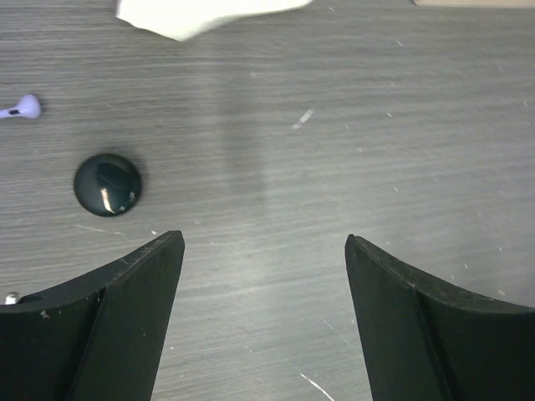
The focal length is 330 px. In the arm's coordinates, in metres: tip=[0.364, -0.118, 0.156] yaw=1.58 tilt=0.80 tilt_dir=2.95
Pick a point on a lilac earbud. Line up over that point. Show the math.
Lilac earbud: pixel (28, 108)
Spot straight below the gripper: (231, 205)
Error right in the image ≈ -0.147 m
Error up in the image ≈ 0.073 m
Image right, in the arm's axes = (cos(yaw), sin(yaw)) = (cos(1.58), sin(1.58)) = (-0.009, 1.000)
Image up, in the arm's axes = (-sin(yaw), cos(yaw)) = (-1.000, -0.009)
Move = error right × image right + error up × image up = -0.147 × (-0.009, 1.000) + 0.073 × (-1.000, -0.009) = (-0.072, -0.148) m
Target = tip + move = (0.364, -0.118) + (-0.072, -0.148) = (0.292, -0.266) m
Length of the move = √((-0.072)² + (-0.148)²) = 0.165 m
Lined up before the move (within 0.02 m)? 0.165 ≥ 0.02, so no
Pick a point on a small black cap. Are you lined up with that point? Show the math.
Small black cap: pixel (106, 179)
Spot straight below the gripper: (231, 205)
Error right in the image ≈ -0.095 m
Error up in the image ≈ 0.023 m
Image right, in the arm's axes = (cos(yaw), sin(yaw)) = (cos(1.58), sin(1.58)) = (-0.009, 1.000)
Image up, in the arm's axes = (-sin(yaw), cos(yaw)) = (-1.000, -0.009)
Move = error right × image right + error up × image up = -0.095 × (-0.009, 1.000) + 0.023 × (-1.000, -0.009) = (-0.022, -0.095) m
Target = tip + move = (0.364, -0.118) + (-0.022, -0.095) = (0.342, -0.213) m
Length of the move = √((-0.022)² + (-0.095)²) = 0.098 m
Lined up (within 0.02 m)? 0.098 ≥ 0.02, so no
